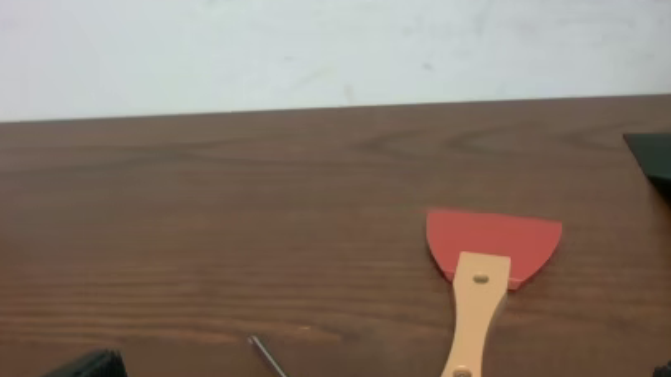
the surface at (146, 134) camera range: 24 inches
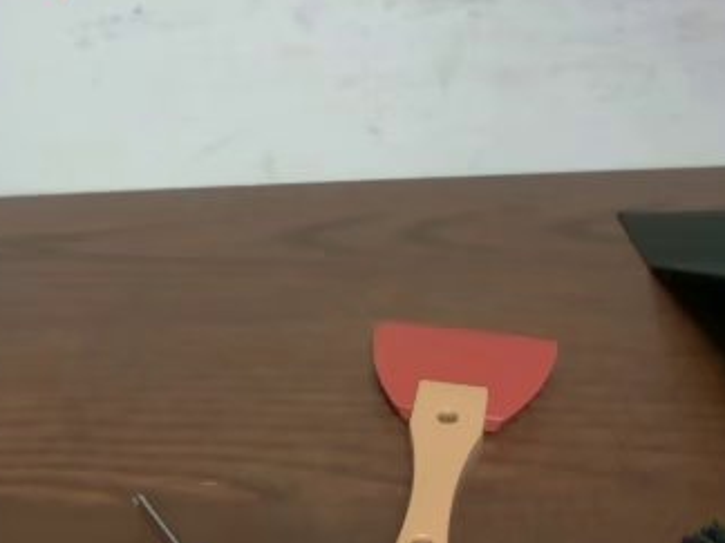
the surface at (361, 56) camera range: 23 inches
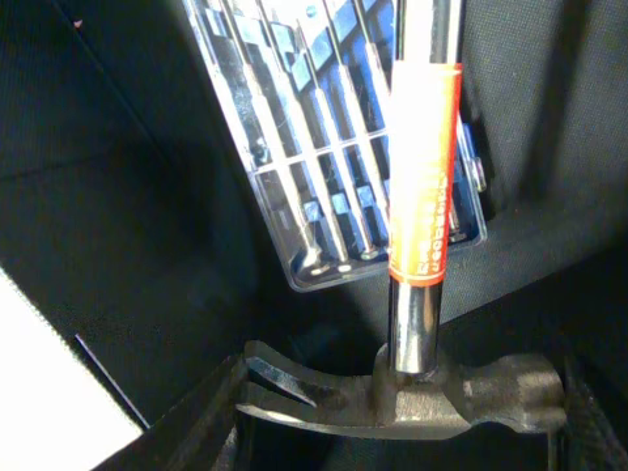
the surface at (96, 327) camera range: 4 inches
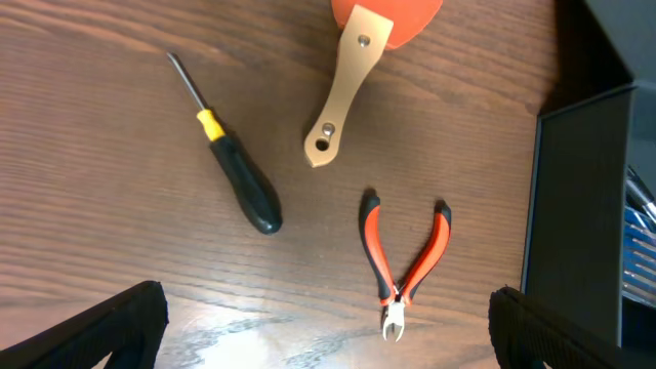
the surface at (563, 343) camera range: 3 inches
